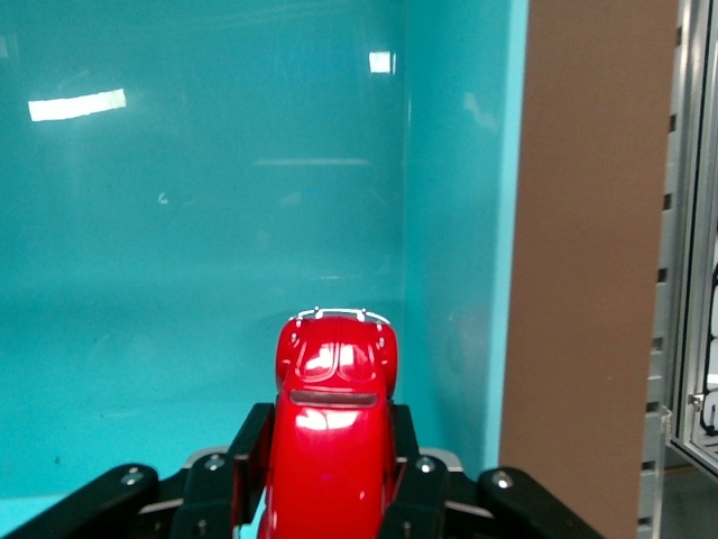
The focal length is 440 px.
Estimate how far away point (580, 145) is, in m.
0.215
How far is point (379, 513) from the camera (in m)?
0.116
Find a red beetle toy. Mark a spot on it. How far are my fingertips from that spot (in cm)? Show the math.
Where the fingertips would meet: at (333, 429), depth: about 16.4 cm
Red beetle toy: at (332, 466), depth: about 11.9 cm
Forward = object depth - fingertip depth = 11.9 - 16.4 = -4.5 cm
Right of the fingertips: about 0.3 cm
Down from the fingertips: about -0.6 cm
Distance = sqrt(forward^2 + right^2 + down^2) = sqrt((-4.5)^2 + 0.3^2 + (-0.6)^2) = 4.5 cm
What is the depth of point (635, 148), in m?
0.218
